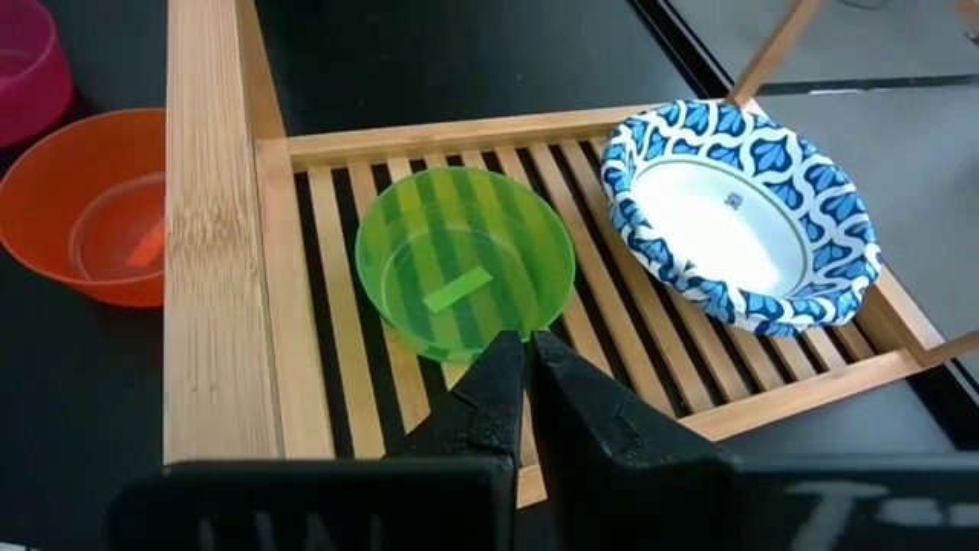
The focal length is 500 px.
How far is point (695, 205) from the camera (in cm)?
35.4
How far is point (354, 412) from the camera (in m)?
0.254
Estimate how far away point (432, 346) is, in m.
0.257
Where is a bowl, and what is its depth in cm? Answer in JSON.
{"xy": [739, 216], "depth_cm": 35.4}
